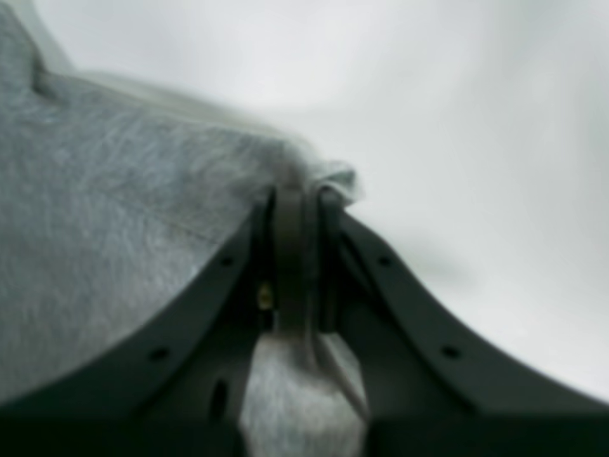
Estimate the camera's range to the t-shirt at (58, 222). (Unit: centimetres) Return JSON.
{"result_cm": 13.3}

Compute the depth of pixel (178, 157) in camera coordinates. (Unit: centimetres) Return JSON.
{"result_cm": 12.4}

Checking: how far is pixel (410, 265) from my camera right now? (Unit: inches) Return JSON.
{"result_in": 5.4}

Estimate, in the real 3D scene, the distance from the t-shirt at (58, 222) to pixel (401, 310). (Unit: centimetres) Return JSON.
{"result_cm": 13.3}

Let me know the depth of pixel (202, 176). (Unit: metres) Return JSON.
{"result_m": 0.123}

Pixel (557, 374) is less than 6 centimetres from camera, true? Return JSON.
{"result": false}

